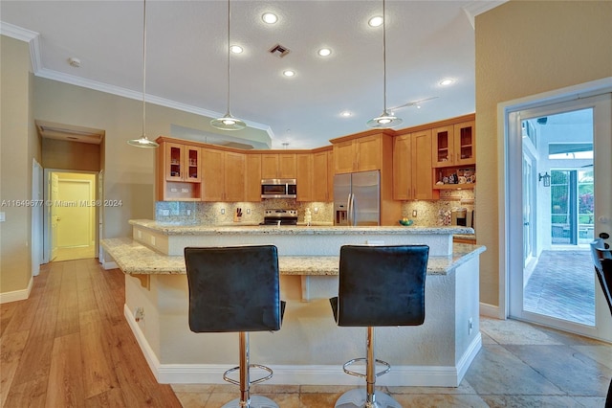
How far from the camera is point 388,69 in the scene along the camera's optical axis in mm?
4258

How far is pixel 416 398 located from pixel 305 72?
14.1 ft

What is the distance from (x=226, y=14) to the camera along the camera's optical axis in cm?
306

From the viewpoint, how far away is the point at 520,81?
2.73 metres

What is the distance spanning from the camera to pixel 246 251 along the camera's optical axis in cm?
135

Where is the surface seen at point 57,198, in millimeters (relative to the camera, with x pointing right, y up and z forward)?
(-6724, 143, 7352)

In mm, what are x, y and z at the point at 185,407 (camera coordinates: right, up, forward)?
(-748, -1266, 1690)

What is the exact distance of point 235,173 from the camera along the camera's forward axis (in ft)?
19.1

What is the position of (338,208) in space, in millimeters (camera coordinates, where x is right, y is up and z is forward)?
(617, -83, 5227)

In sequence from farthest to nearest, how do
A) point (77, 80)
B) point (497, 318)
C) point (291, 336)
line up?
point (77, 80) > point (497, 318) > point (291, 336)

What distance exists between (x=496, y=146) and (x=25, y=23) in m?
5.65

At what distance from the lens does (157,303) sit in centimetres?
193

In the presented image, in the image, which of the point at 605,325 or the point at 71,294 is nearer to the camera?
the point at 605,325

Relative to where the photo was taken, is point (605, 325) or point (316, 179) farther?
point (316, 179)

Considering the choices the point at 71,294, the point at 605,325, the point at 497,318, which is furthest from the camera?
the point at 71,294

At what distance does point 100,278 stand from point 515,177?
245 inches

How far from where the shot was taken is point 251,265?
1379mm

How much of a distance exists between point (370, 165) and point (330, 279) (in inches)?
127

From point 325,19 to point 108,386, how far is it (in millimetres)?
3972

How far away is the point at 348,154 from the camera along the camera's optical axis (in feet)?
16.7

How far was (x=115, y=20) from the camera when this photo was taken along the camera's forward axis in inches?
125

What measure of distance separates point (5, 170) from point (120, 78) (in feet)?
7.05
